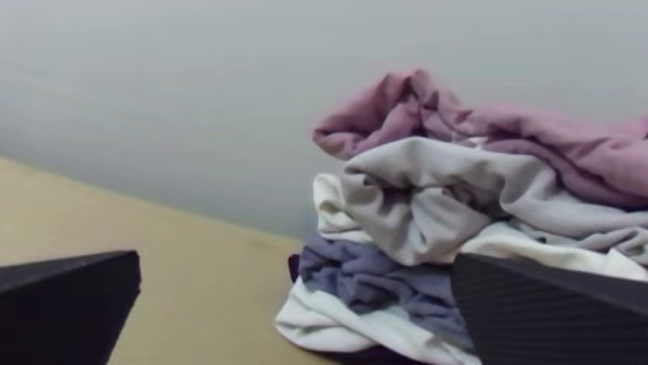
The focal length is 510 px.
lens-to-point (367, 336) distance = 333 millimeters
depth to point (638, 9) = 584 millimeters
point (155, 237) depth value = 482 millimeters
range point (367, 336) to point (92, 200) = 351 millimeters
measured distance point (155, 237) to point (211, 286) = 100 millimeters
Euclidean distance point (638, 9) to point (21, 290) = 758 millimeters
point (525, 234) distance to camera = 259 millimeters
